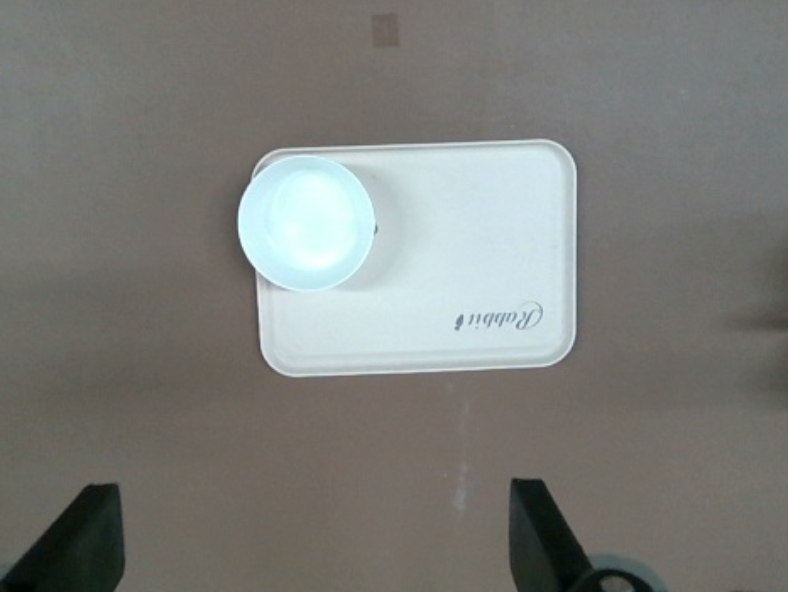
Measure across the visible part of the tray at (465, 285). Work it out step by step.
Real size ≈ 21.8 cm
Edge pixels: (413, 146), (421, 371)
Apparent size = sqrt((421 - 413)^2 + (371 - 146)^2) = 225 px
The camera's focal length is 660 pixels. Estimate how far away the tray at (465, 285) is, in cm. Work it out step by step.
Depth = focal length * real size / apparent size = 660 * 21.8 / 225 = 63.9 cm
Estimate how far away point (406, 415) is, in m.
0.65
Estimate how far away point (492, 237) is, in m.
0.63
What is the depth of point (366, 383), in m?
0.65
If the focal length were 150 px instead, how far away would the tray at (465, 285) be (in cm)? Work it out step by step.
Depth = focal length * real size / apparent size = 150 * 21.8 / 225 = 14.5 cm
